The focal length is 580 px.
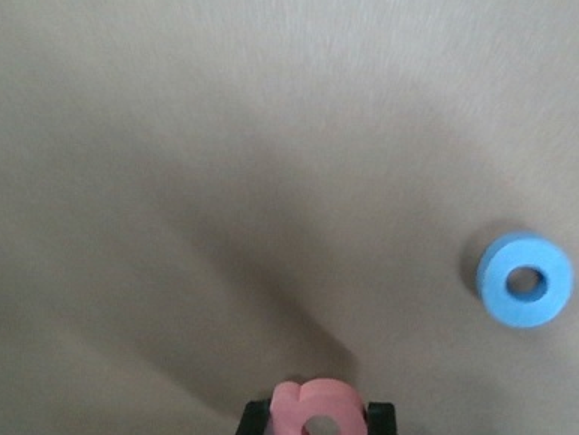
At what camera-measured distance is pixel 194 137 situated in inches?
6.26

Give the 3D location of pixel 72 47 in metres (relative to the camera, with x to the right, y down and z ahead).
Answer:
(-0.056, -0.044, 0.157)

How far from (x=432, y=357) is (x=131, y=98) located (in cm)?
11.0

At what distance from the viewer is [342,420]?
14.9cm

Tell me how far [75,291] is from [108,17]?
0.076m

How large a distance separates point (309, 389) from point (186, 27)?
0.099 m

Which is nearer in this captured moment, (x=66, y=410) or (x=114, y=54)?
(x=114, y=54)

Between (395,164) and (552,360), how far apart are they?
7.5 centimetres

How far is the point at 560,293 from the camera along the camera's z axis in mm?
152

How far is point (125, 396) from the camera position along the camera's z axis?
0.178 metres

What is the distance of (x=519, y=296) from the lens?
157 mm

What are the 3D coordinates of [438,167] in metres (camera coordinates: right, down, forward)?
(0.040, -0.014, 0.154)

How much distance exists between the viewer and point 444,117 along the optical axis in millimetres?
151

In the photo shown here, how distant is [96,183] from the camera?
16.5 centimetres

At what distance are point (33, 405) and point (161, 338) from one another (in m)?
0.045

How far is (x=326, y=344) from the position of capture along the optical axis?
168mm

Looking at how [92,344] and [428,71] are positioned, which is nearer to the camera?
[428,71]

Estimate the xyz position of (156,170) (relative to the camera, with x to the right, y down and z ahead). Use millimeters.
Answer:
(-35, -13, 162)

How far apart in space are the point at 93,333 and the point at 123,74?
0.074 metres

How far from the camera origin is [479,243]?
15.7cm

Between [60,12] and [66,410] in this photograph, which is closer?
[60,12]
